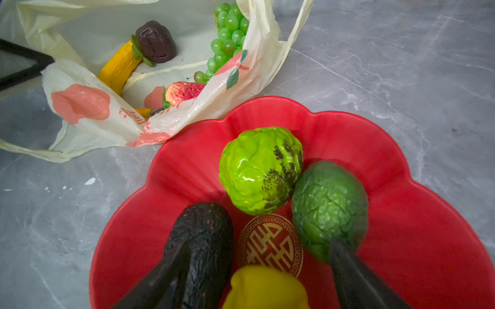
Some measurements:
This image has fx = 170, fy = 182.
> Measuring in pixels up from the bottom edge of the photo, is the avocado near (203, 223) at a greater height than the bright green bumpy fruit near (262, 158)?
no
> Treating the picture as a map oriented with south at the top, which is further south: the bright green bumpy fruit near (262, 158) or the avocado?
the bright green bumpy fruit
